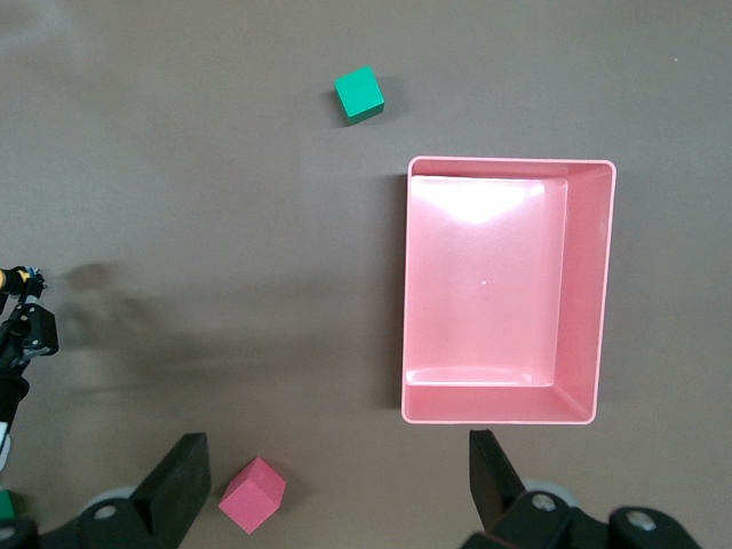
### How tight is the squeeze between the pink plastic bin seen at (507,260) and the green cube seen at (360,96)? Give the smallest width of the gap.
8 centimeters

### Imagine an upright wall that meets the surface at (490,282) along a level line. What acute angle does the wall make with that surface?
90 deg

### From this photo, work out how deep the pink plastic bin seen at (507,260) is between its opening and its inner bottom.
9 centimeters

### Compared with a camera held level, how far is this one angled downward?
83 deg

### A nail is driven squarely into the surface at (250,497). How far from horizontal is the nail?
87 deg

